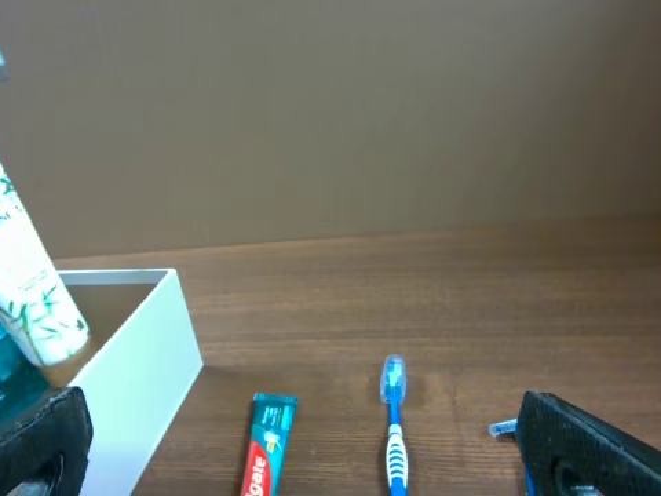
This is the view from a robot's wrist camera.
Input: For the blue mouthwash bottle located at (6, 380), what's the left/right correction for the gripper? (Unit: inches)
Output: 9.6 in left
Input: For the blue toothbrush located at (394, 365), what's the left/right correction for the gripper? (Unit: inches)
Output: 2.3 in right
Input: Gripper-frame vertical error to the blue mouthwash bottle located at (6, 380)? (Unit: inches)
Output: 6.7 in down
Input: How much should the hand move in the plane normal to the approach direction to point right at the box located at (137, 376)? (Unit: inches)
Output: 4.8 in left / 5.3 in down
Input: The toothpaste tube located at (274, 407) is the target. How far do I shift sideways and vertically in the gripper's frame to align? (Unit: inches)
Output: 1.3 in left / 7.0 in down
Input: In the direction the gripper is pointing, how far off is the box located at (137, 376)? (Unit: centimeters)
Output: 16.6 cm
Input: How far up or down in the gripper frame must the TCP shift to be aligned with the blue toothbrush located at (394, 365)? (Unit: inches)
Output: 6.1 in down
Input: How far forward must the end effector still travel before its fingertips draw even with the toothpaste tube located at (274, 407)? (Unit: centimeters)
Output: 18.3 cm
